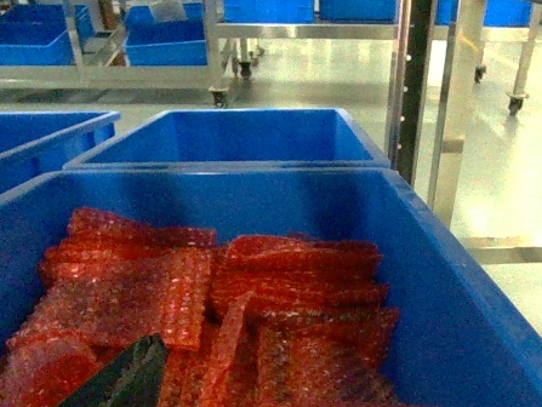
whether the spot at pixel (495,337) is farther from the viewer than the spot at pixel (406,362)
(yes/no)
No.
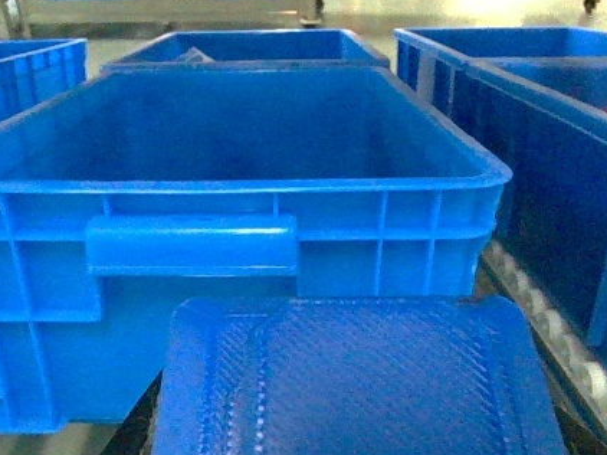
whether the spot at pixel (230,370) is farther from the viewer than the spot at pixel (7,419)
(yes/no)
No.
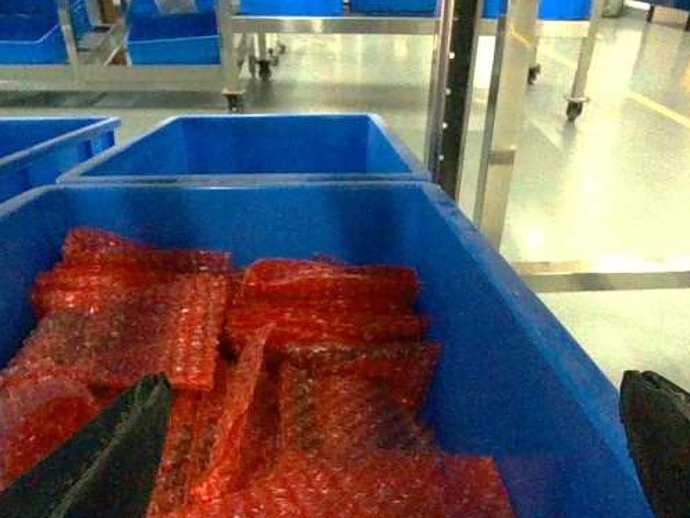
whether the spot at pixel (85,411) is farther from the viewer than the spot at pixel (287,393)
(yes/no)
No.
